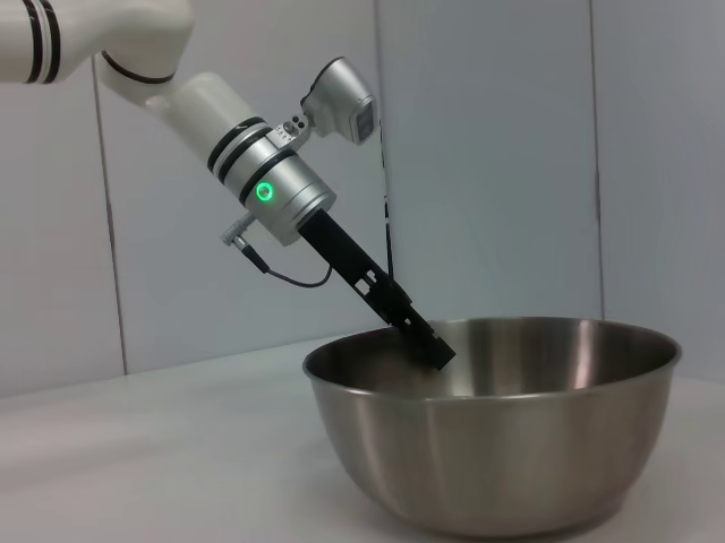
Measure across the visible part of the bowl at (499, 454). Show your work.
Actual span ≈ 17.4 cm
Edges: (328, 432), (662, 423)
Span in the image = √((662 − 328)² + (432 − 423)²) = 334 px
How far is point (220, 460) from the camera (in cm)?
51.3
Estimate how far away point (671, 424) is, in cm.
52.8
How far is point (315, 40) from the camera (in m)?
0.946
